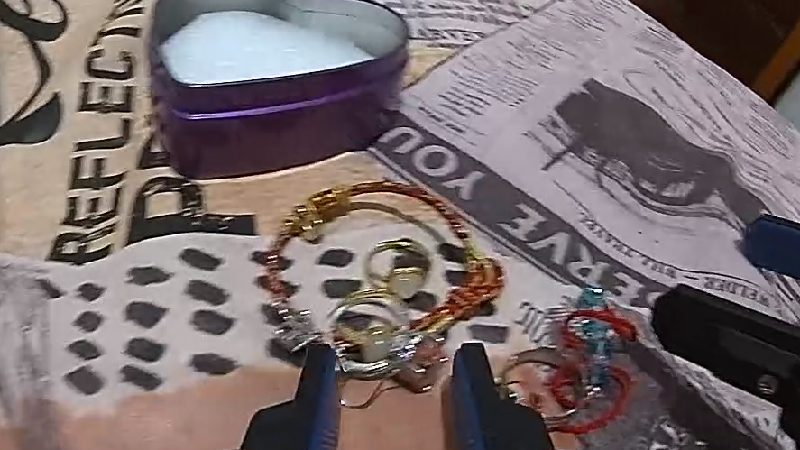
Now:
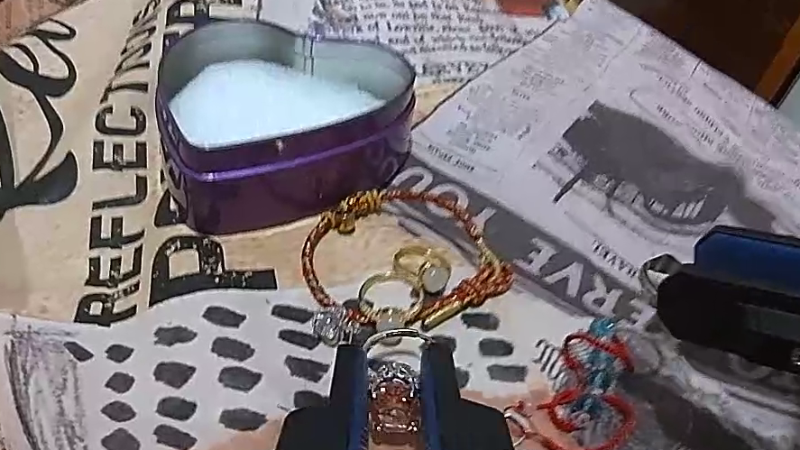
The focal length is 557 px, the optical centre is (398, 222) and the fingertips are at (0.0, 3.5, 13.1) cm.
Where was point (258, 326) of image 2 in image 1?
[234, 270]
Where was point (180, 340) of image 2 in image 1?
[154, 281]
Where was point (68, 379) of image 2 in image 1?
[37, 314]
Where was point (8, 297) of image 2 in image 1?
out of view
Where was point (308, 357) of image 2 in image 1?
[284, 305]
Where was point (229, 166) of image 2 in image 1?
[215, 108]
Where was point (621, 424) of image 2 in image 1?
[618, 400]
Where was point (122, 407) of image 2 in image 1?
[89, 345]
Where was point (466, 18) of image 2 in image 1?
out of view
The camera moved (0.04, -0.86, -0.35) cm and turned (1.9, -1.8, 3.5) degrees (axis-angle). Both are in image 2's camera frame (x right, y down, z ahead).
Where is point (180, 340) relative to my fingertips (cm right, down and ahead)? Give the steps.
Match in image 1: (154, 281)
Lens distortion: too large to triangulate
Depth ≈ 14.3 cm
Right of the camera ≈ -6.0 cm
Down from the camera ≈ 3.3 cm
From the fingertips = (right, down, depth) - fingertips = (-6.0, 3.3, 14.3) - (0.0, 3.5, 13.1) = (-6.0, -0.2, 1.2) cm
Between the fingers? no
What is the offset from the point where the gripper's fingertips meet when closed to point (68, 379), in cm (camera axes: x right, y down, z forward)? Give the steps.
Match in image 1: (37, 314)
Lens distortion: too large to triangulate
Depth ≈ 13.0 cm
Right of the camera ≈ -9.1 cm
Down from the camera ≈ 4.3 cm
From the fingertips = (right, down, depth) - fingertips = (-9.1, 4.3, 13.0) - (0.0, 3.5, 13.1) = (-9.1, 0.8, -0.1) cm
Between the fingers? no
